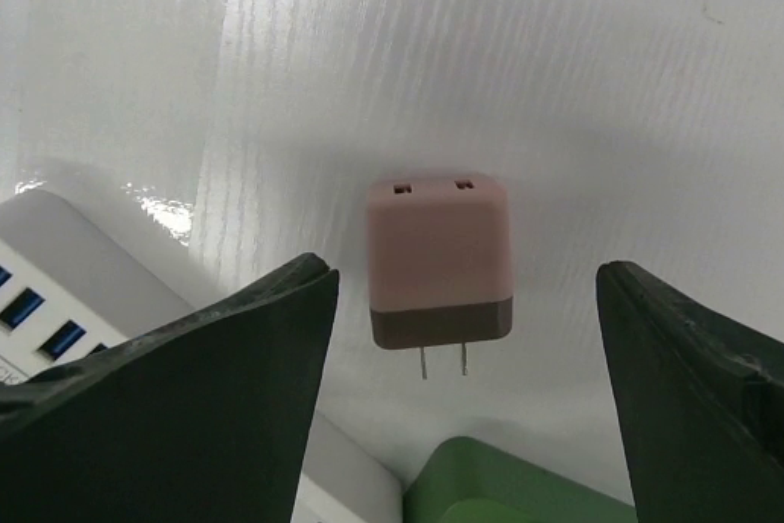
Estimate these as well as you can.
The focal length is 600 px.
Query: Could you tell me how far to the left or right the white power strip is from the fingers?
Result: 10.0cm left
